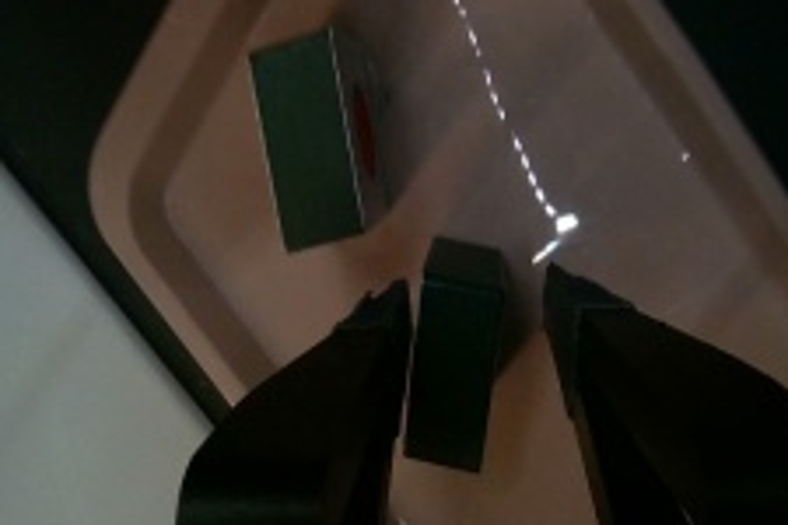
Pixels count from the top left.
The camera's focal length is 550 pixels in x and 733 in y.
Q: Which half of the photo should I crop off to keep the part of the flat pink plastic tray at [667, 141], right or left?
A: left
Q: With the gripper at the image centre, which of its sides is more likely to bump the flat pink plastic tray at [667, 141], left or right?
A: right
